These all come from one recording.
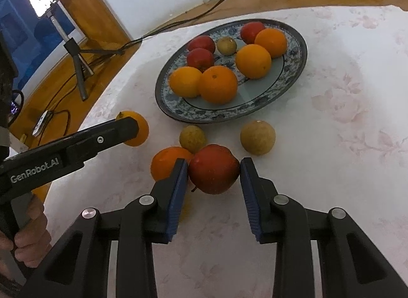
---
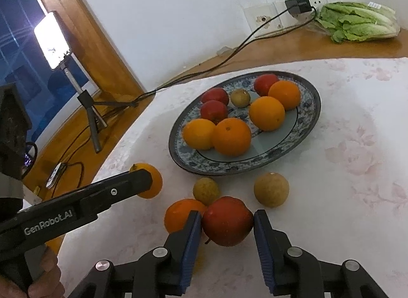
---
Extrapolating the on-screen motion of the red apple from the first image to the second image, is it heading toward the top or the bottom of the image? the bottom
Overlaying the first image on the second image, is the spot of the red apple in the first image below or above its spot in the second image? above
